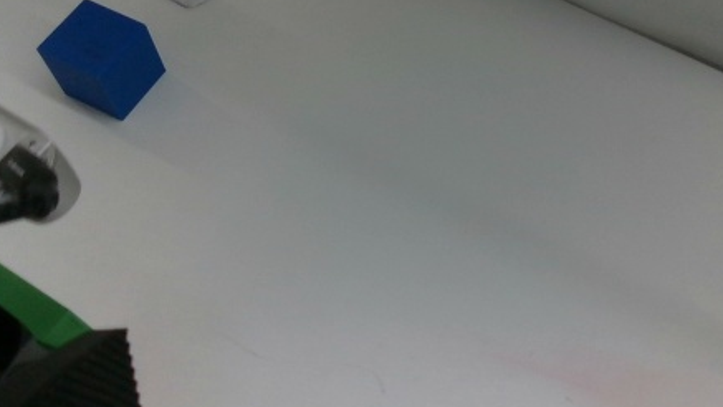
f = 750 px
<question>I want to know how far the surface at <217, 156> is from the camera. Give it in m. Answer in JSON.</question>
<answer>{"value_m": 0.519}</answer>
<question>Depth to the surface at <359, 207>, please. Give it in m. Answer in JSON.</question>
<answer>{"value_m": 0.499}</answer>
<question>How far does the camera sit from the surface at <161, 369>? Give it in m. Answer in JSON.</question>
<answer>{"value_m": 0.450}</answer>
<question>need distance the surface at <670, 139> to the surface at <227, 368>
Give it in m. Answer in JSON.</question>
<answer>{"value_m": 0.336}</answer>
<question>Camera distance of the surface at <139, 151>? Give it in m. Answer in JSON.</question>
<answer>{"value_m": 0.522}</answer>
<question>distance from camera to the surface at <227, 368>? Give it in m. Answer in JSON.</question>
<answer>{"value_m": 0.450}</answer>
<question>camera to the surface at <335, 131> distance pls
Give it in m. Answer in JSON.</question>
<answer>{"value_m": 0.528}</answer>
<question>The surface at <670, 139> is less than 0.3 metres from camera, true? Answer in JSON.</question>
<answer>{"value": false}</answer>
